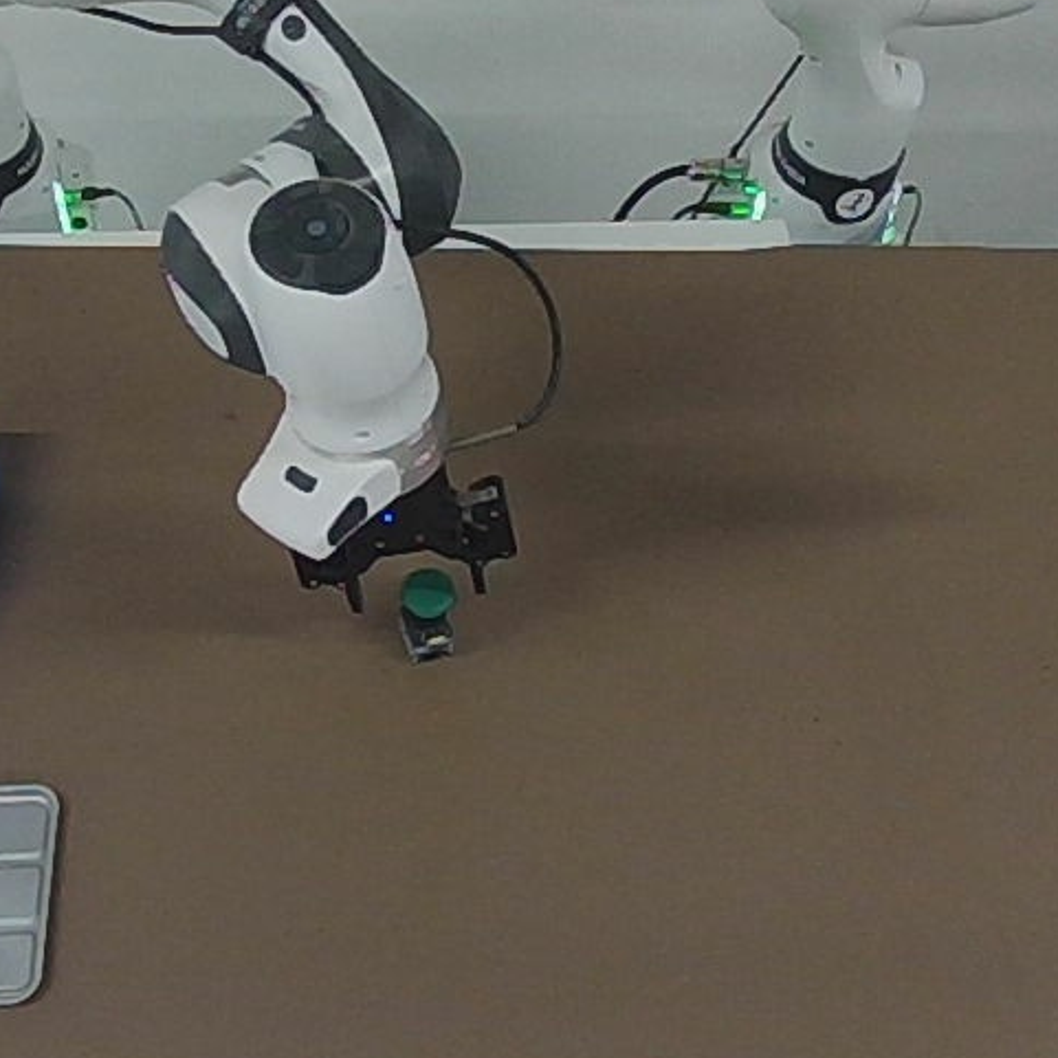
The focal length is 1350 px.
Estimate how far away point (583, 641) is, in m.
1.006
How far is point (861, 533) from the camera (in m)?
1.060
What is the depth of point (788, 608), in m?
1.025
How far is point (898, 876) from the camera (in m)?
0.901
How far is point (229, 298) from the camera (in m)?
0.717
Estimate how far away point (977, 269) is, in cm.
123.3
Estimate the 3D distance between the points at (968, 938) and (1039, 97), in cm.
144.9
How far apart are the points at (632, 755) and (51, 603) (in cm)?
44.1
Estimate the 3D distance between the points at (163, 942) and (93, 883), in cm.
6.4
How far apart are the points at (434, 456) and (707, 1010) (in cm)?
39.4
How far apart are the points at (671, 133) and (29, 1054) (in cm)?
154.2
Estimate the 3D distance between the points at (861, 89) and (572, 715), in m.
0.643
